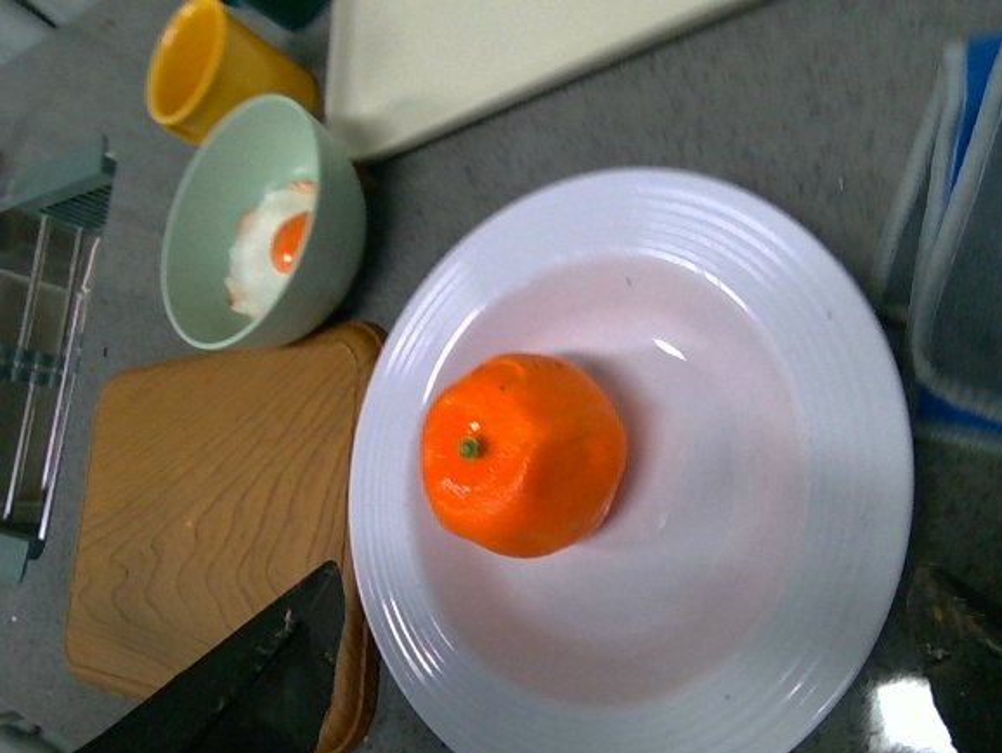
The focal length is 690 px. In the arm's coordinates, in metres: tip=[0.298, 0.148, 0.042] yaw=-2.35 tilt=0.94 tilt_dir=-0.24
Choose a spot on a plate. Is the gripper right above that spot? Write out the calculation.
Plate: at (626, 672)
Where the gripper would land: (823, 590)
Offset right in the image: about -0.069 m
Offset up in the image: about -0.029 m
Image right, in the arm's axes = (cos(yaw), sin(yaw)) = (cos(-2.35), sin(-2.35)) = (-0.703, -0.711)
Image up, in the arm's axes = (-sin(yaw), cos(yaw)) = (0.711, -0.703)
Move = offset right * image right + offset up * image up = -0.069 * (-0.703, -0.711) + (-0.029) * (0.711, -0.703) = (0.028, 0.069) m
Goal = tip + move = (0.298, 0.148) + (0.028, 0.069) = (0.326, 0.217) m
Distance to move = sqrt(0.028^2 + 0.069^2) = 0.074 m
Lined up (within 0.02 m)? 0.074 >= 0.02, so no
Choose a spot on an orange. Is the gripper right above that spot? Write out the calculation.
Orange: at (526, 441)
Where the gripper would land: (823, 590)
Offset right in the image: about -0.078 m
Offset up in the image: about 0.044 m
Image right, in the arm's axes = (cos(yaw), sin(yaw)) = (cos(-2.35), sin(-2.35)) = (-0.703, -0.711)
Image up, in the arm's axes = (-sin(yaw), cos(yaw)) = (0.711, -0.703)
Move = offset right * image right + offset up * image up = -0.078 * (-0.703, -0.711) + 0.044 * (0.711, -0.703) = (0.086, 0.025) m
Goal = tip + move = (0.298, 0.148) + (0.086, 0.025) = (0.384, 0.173) m
Distance to move = sqrt(0.086^2 + 0.025^2) = 0.090 m
Lined up (within 0.02 m)? 0.090 >= 0.02, so no
